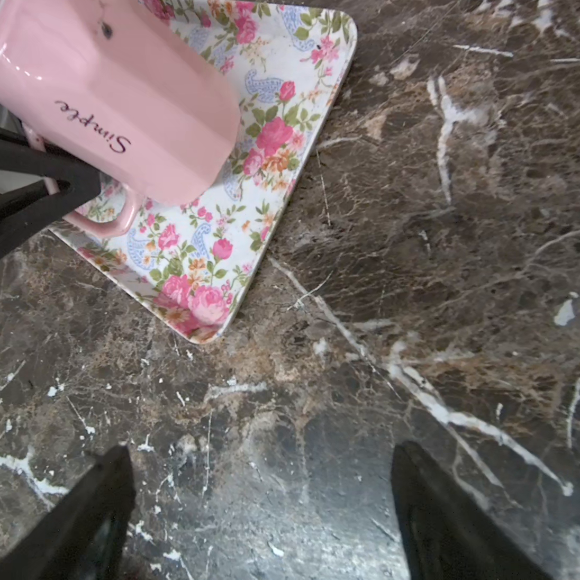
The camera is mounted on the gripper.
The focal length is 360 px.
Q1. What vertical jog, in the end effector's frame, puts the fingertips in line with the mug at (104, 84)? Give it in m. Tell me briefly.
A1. Go 0.081 m up.

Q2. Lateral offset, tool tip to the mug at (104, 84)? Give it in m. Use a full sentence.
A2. Relative to the jaws, the side-to-side position of the mug at (104, 84) is 0.071 m to the left.

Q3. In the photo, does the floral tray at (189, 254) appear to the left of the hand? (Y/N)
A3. Y.

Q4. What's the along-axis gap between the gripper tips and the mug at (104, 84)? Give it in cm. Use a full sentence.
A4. The remaining forward travel before the fingers are even with the mug at (104, 84) is 11.8 cm.

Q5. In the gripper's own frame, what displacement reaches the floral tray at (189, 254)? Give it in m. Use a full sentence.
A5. You'd move 0.051 m to the left, 0.024 m down and 0.167 m forward.

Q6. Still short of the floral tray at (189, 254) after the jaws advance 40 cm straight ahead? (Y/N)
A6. N.

